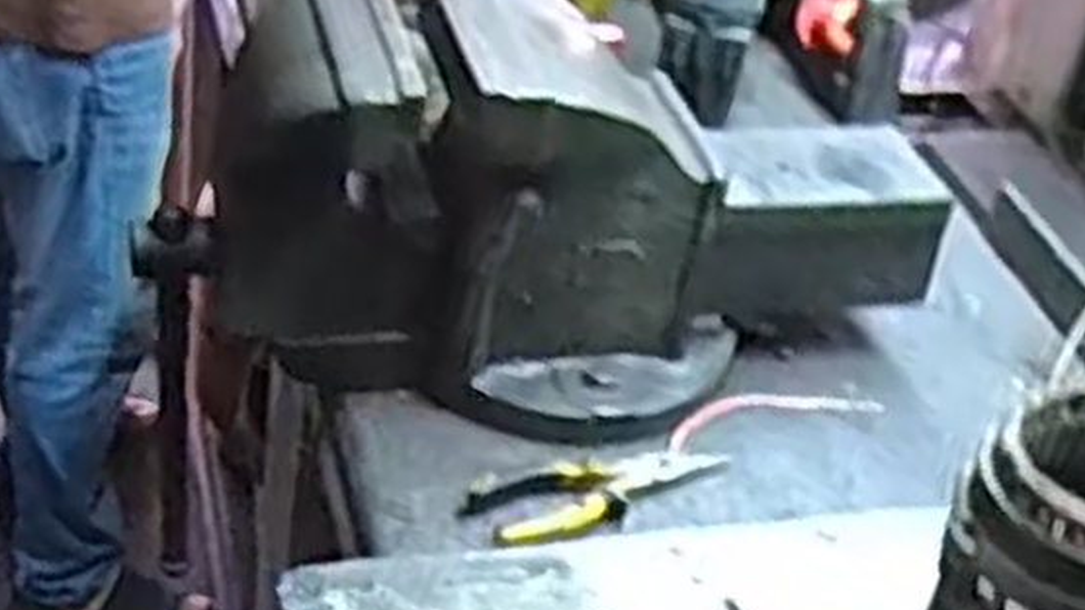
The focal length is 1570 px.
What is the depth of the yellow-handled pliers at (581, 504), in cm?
107.5
